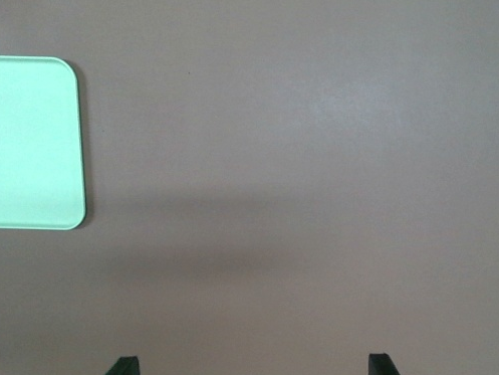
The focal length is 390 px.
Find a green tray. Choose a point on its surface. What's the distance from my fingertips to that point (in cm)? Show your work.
Where the fingertips would meet: pixel (255, 360), depth: about 16.4 cm
Green tray: pixel (20, 171), depth: about 62.0 cm
Ahead = object depth - fingertip depth = 62.0 - 16.4 = 45.6 cm
Right of the fingertips: about -40.8 cm
Down from the fingertips: about -13.6 cm
Distance = sqrt(ahead^2 + right^2 + down^2) = sqrt(45.6^2 + (-40.8)^2 + (-13.6)^2) = 62.7 cm
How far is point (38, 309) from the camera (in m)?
0.672
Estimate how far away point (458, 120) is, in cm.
58.8
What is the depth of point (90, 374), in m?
0.696
